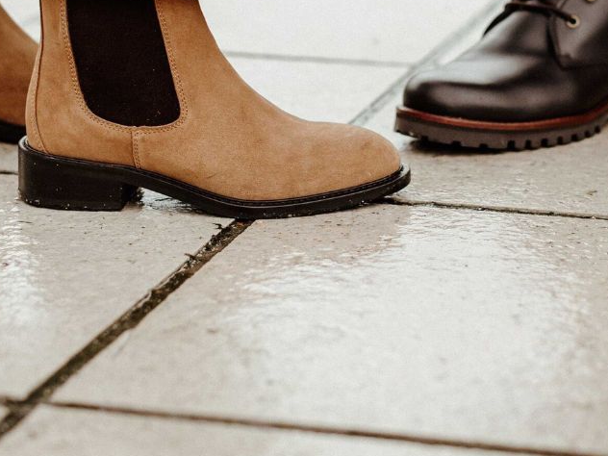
Q: What distance separates the tan suede chelsea boot at 175,120 from the camera?
A) 0.76 metres
B) 1.62 metres
A: B) 1.62 metres
